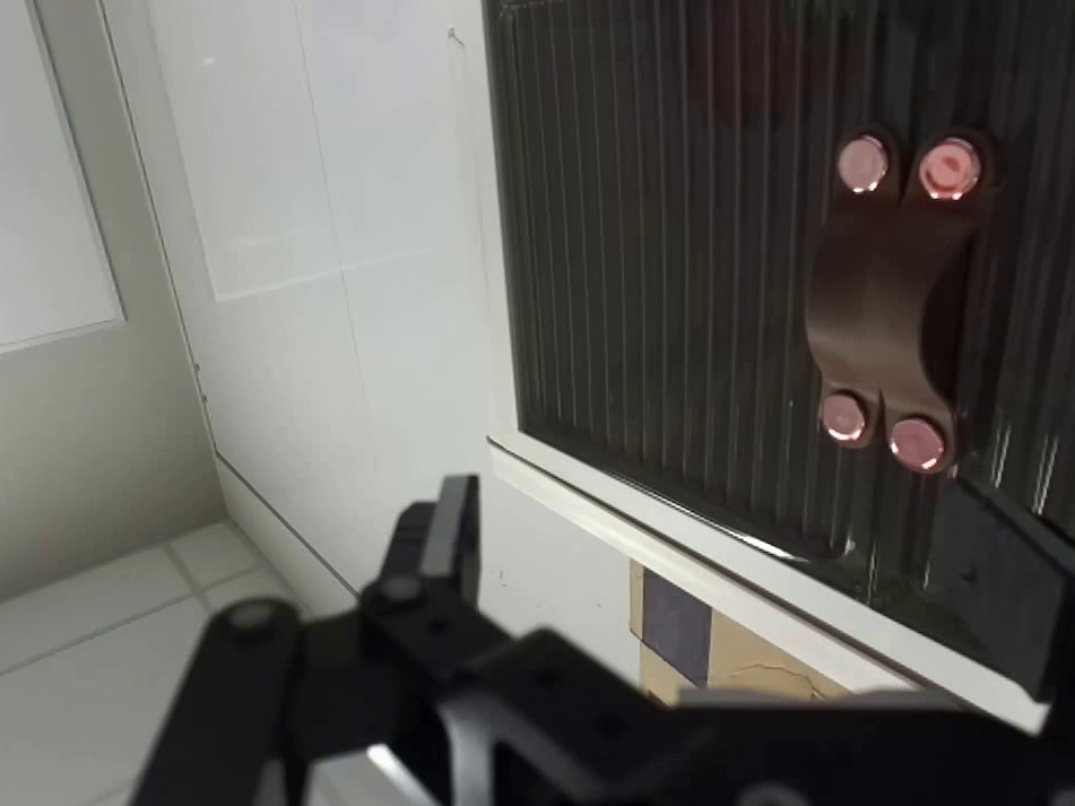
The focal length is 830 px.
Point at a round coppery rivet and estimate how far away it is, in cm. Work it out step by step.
Position in the image: (950, 167)
Edges: (934, 148), (967, 192)
Size in pixels = sqrt((967 - 934)**2 + (192 - 148)**2) = 55 px
Physical size ~ 1.3 cm
Distance = focal length * physical size / size in pixels = 830 * 1.3 / 55 = 19.6 cm
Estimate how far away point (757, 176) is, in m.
0.259
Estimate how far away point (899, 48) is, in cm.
21.0
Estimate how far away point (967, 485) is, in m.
0.151
